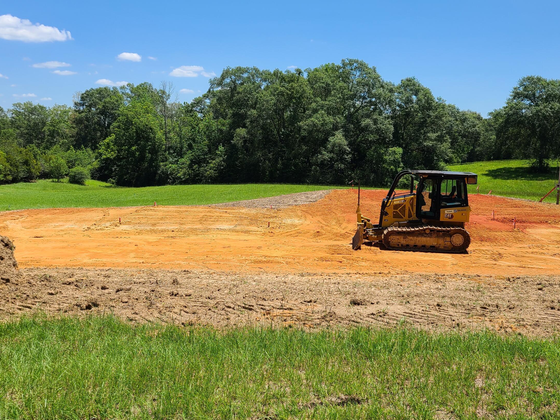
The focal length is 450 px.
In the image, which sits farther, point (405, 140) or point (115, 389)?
point (405, 140)

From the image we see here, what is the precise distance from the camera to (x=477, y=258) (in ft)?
53.8

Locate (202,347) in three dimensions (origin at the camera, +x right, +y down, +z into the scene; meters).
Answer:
(-1.13, 2.00, 6.57)

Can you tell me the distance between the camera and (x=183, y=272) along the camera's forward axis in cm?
1317

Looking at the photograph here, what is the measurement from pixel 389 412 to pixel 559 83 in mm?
60168

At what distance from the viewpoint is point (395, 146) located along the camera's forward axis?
5246 cm

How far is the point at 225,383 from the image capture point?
5331mm

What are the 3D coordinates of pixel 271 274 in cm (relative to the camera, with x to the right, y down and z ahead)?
(-24, 192, 1342)

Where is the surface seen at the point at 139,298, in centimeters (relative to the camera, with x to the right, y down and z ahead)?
(-299, 189, 965)

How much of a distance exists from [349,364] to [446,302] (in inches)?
186

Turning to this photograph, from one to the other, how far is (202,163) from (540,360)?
5805cm

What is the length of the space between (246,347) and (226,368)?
2.76 ft

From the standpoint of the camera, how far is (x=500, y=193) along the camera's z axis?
44562 mm

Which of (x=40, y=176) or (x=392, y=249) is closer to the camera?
(x=392, y=249)

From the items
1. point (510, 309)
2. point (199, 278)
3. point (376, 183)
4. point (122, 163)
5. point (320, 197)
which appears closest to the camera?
point (510, 309)

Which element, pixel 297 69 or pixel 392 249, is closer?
pixel 392 249

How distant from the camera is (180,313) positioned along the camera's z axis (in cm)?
878

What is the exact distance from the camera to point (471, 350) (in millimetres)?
6676

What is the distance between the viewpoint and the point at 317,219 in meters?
25.2

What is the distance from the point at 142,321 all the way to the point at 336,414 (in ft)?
15.3

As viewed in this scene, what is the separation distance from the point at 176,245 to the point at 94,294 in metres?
8.66

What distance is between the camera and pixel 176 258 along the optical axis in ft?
52.1

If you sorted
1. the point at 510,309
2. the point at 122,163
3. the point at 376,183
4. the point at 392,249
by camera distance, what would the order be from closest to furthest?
1. the point at 510,309
2. the point at 392,249
3. the point at 376,183
4. the point at 122,163
